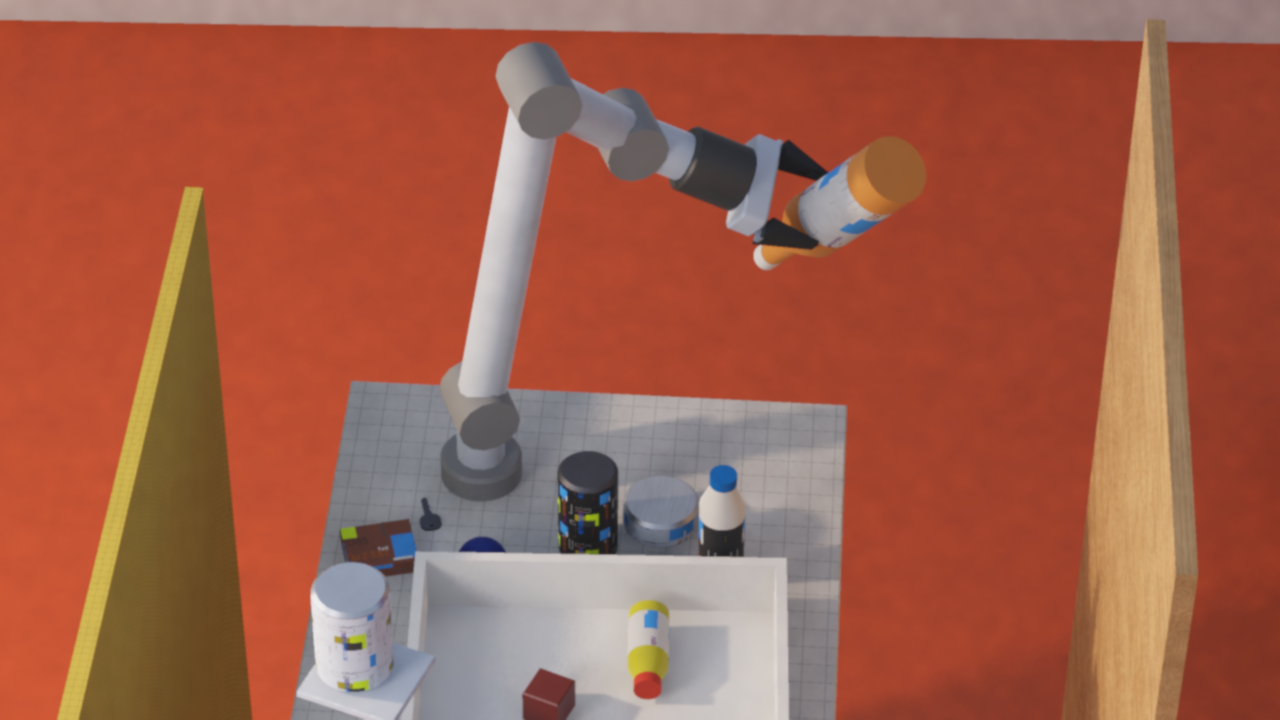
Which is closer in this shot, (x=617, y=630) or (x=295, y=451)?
(x=617, y=630)

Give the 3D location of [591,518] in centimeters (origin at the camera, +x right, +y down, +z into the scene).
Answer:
(-5.3, 17.2, 412.5)

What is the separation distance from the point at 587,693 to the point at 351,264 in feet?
6.746

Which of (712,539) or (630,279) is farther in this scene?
(630,279)

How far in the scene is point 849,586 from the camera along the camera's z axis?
5.478 m

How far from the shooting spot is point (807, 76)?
20.835 feet

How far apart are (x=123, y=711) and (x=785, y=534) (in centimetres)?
78.4

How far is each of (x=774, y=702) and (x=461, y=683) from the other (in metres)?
0.334

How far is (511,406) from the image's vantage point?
164.43 inches

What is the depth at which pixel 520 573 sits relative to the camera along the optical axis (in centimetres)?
409.5

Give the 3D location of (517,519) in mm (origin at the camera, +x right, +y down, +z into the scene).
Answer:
(-137, 178, 4235)

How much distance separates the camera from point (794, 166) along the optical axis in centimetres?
419.5

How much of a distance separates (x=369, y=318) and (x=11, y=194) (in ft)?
2.169

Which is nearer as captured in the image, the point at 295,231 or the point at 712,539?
the point at 712,539

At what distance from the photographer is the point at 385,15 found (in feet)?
21.083

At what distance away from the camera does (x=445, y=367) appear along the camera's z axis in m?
5.816

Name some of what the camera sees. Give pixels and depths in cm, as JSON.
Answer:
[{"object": "key", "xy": [429, 518], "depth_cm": 423.1}]

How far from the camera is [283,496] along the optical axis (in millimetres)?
5607
